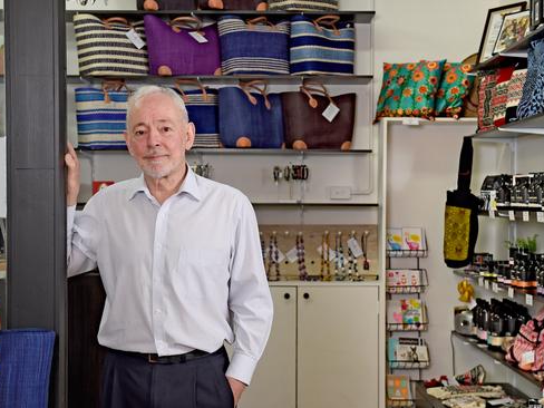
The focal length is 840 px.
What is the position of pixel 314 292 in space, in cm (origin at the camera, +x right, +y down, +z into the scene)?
(27, 56, 529)

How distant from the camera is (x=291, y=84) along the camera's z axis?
571 centimetres

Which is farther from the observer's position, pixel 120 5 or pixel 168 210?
pixel 120 5

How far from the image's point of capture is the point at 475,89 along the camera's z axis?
17.8 feet

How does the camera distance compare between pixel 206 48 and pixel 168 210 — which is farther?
pixel 206 48

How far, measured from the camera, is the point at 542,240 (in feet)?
15.2

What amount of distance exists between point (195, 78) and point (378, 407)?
2407 millimetres

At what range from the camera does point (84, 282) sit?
2918mm

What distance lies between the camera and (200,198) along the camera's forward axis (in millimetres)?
2658

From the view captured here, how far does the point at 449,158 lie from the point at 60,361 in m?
4.22

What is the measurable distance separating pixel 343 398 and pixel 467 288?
1.07m

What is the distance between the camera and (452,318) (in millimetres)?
5786

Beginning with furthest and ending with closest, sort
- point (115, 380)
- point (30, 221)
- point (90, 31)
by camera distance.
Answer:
point (90, 31) > point (115, 380) > point (30, 221)

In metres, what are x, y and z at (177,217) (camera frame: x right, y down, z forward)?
(-0.30, 0.04, 2.62)

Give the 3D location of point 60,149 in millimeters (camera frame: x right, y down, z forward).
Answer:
(-512, -131, 2024)

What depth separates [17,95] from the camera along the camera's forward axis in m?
2.00

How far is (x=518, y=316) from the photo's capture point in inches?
177

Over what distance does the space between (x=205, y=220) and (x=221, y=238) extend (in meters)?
0.07

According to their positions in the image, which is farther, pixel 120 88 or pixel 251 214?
pixel 120 88

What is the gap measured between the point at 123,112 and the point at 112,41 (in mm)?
447

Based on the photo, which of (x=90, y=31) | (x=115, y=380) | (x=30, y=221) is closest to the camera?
(x=30, y=221)

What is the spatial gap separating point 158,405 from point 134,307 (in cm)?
31

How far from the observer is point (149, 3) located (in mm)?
5354
